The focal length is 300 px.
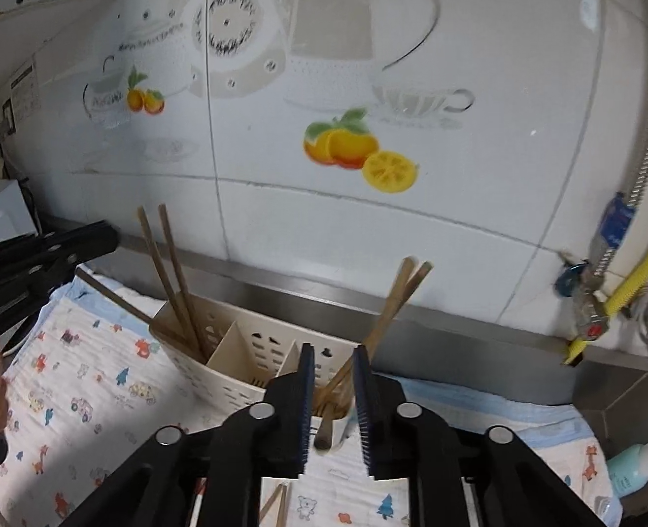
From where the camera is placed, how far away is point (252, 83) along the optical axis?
8.92 inches

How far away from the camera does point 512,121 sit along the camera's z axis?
18.2 centimetres

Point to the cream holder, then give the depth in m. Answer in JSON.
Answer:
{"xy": [232, 367], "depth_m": 0.280}

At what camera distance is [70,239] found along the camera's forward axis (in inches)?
5.34

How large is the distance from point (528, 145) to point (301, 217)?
0.727 feet

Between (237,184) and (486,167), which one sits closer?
(486,167)

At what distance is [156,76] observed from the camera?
0.238 metres

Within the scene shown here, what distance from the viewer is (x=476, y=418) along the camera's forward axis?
319mm

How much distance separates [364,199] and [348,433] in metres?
0.258

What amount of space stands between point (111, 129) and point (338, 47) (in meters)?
0.305

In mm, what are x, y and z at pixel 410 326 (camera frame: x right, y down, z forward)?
(93, 67, 312)

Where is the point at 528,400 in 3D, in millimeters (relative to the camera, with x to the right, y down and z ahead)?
(291, 191, 327)

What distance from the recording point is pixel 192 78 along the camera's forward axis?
0.234 meters

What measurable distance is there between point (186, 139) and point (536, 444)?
0.566 meters

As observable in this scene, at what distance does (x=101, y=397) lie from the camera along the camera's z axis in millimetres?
307

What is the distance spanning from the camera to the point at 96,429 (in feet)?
0.887

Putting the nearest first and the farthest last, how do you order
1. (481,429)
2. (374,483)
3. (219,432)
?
(219,432) < (374,483) < (481,429)

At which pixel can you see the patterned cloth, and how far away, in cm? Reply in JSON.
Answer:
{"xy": [85, 386], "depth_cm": 31.3}

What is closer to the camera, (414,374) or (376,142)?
(376,142)
